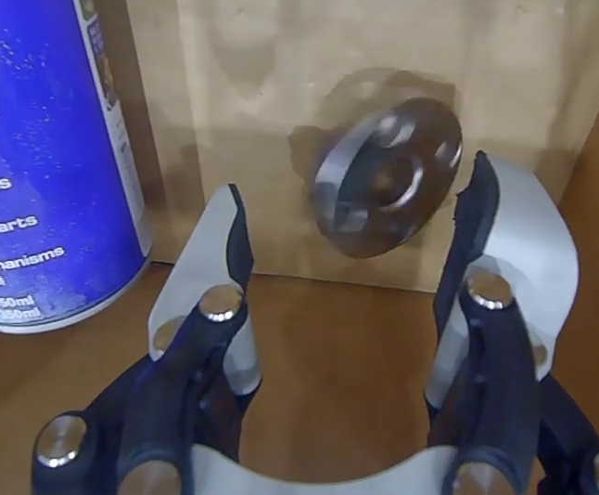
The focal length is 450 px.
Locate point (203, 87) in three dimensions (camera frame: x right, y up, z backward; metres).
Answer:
(-0.035, 0.055, -0.152)

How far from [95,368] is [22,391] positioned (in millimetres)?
25

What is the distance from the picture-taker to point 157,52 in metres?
0.14

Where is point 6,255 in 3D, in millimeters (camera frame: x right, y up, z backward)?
(-81, -2, -126)

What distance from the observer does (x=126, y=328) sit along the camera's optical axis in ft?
0.63

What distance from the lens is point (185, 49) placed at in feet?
0.47

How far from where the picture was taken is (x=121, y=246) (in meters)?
0.15

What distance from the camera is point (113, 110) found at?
13.1 centimetres

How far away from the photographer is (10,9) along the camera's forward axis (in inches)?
3.64

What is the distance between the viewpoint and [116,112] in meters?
0.13

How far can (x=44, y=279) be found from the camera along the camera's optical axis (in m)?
0.14

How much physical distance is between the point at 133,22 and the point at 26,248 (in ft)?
0.25

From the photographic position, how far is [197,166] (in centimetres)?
17.4

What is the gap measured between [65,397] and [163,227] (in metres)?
0.07

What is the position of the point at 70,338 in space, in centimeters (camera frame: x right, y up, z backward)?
(-9.2, -3.6, -18.7)
